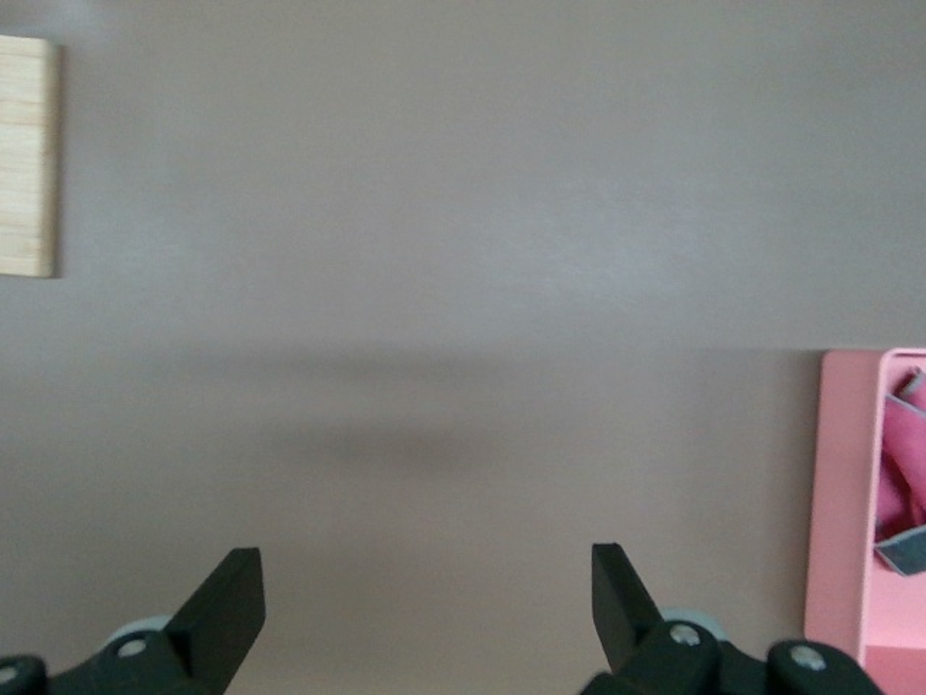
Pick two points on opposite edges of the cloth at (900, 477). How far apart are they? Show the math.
True size: about 17.7 cm
Edges: (900, 384), (900, 571)
Size in the image = 571 - 384 = 187 px
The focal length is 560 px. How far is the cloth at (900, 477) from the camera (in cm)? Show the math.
Distance = focal length * true size / size in the image = 560 * 17.7 / 187 = 53.0 cm
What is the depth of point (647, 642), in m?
0.106
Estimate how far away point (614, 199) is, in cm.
54.8
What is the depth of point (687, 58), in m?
0.533
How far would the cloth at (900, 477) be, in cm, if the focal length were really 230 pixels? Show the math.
Distance = focal length * true size / size in the image = 230 * 17.7 / 187 = 21.8 cm
